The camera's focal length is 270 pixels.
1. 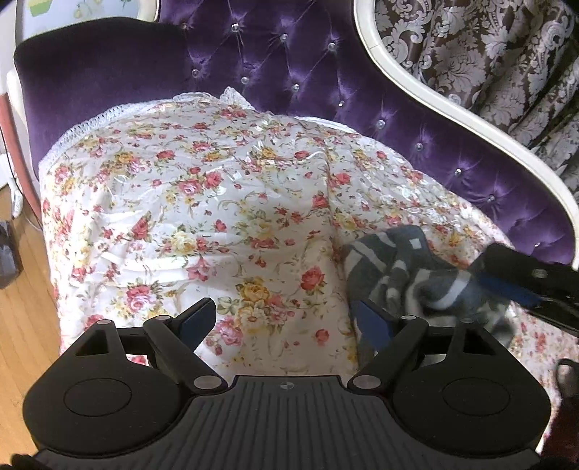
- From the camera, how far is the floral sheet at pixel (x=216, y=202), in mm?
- about 299 mm
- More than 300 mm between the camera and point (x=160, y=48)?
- yes
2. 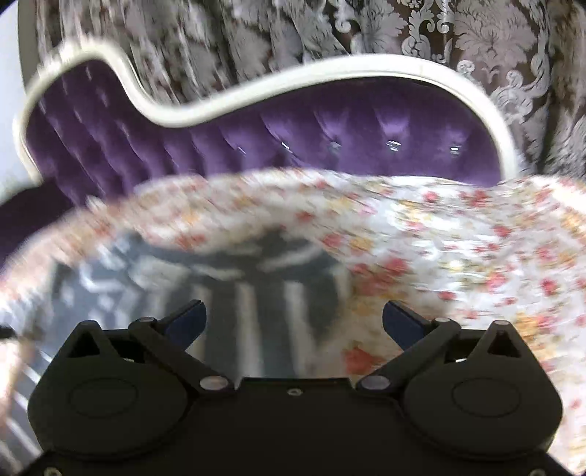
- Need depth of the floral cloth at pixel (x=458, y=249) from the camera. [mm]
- about 252 mm
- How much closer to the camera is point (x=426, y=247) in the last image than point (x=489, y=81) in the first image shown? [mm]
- 102 mm
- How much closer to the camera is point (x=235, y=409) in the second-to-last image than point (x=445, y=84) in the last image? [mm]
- 292 mm
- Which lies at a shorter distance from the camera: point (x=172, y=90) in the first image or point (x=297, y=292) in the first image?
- point (x=297, y=292) in the first image
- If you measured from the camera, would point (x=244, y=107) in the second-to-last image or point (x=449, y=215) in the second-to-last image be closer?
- point (x=449, y=215) in the second-to-last image
